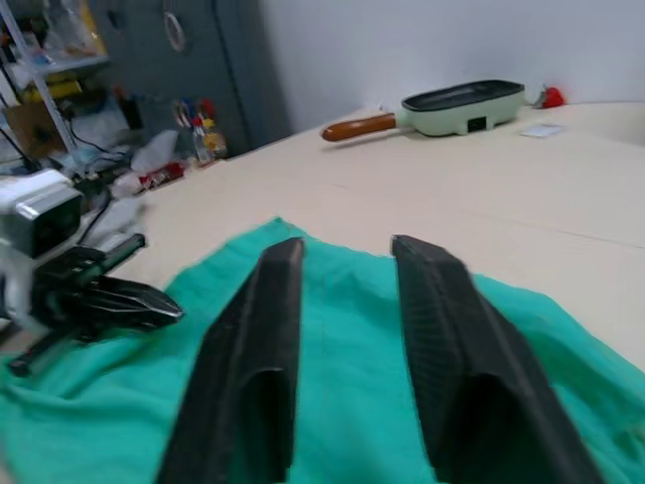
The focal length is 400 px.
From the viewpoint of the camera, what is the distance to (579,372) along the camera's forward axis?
0.580 ft

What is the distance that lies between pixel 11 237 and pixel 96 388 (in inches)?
4.37

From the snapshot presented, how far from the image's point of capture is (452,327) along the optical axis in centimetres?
6.3

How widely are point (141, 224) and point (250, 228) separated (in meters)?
0.210

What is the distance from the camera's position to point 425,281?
0.073 metres

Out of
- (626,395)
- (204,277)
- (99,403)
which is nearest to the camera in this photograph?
(626,395)

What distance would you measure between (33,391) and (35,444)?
3.8 centimetres

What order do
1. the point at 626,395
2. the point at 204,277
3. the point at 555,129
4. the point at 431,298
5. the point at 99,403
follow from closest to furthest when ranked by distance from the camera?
the point at 431,298 → the point at 626,395 → the point at 99,403 → the point at 204,277 → the point at 555,129

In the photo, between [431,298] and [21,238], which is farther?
[21,238]

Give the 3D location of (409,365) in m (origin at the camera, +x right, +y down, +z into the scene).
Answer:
(0.017, 0.026, 0.080)

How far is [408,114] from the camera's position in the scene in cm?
65.8

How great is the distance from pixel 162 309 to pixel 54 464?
0.099 meters

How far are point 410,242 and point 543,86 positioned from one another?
72.3 centimetres

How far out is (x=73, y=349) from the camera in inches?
10.79

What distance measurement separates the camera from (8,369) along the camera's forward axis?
0.258 metres

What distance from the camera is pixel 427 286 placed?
0.072 meters

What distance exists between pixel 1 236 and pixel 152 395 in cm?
14.4

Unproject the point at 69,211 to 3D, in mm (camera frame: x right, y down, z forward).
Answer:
(-170, -18, 260)

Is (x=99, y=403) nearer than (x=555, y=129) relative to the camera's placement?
Yes

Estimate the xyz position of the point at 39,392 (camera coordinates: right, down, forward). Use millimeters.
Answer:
(-184, 100, 252)

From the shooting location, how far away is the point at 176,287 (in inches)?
12.64

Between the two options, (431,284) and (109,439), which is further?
(109,439)

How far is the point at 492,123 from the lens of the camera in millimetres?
616
